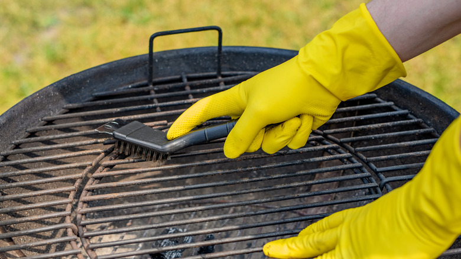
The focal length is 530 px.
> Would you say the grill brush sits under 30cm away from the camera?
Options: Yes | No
No
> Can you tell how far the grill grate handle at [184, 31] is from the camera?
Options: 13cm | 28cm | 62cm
62cm
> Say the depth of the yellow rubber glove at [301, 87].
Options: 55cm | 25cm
55cm
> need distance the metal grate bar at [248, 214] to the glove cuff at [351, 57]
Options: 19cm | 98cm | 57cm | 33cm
19cm
